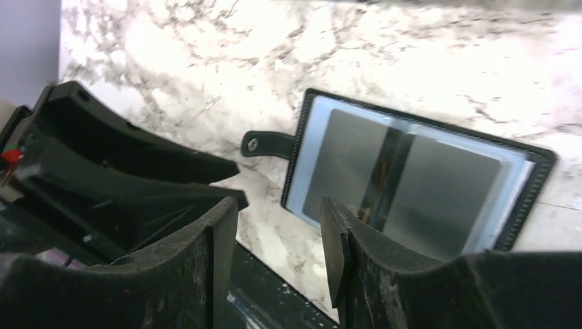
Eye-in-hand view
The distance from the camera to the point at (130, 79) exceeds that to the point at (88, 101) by 21.2 centimetres.
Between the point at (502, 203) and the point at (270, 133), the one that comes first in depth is the point at (502, 203).
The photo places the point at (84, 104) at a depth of 17.1 centimetres.
